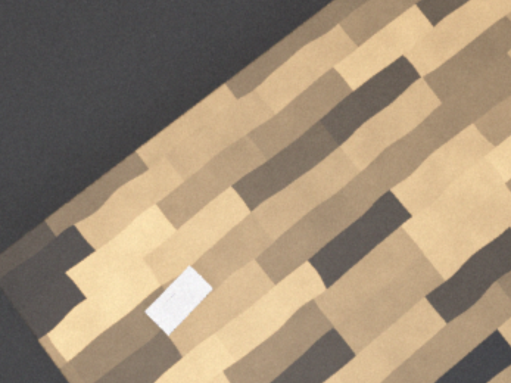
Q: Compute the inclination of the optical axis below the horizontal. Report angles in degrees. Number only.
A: 82
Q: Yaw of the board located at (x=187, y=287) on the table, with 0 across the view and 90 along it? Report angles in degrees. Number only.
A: 46
